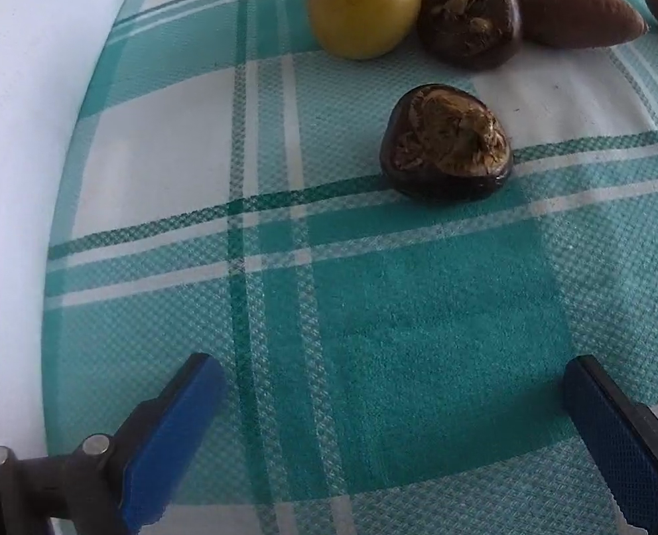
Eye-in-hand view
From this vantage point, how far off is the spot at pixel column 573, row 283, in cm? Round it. Somewhere near 11 cm.
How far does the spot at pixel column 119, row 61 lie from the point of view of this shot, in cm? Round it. Roughly 20 cm.
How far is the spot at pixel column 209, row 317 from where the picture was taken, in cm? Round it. Looks like 13 cm.
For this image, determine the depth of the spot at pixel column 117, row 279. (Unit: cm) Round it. 14 cm or so.
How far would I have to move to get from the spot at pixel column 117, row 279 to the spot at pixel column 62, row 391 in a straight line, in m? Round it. About 0.05 m.
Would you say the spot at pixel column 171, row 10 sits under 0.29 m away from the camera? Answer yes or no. yes
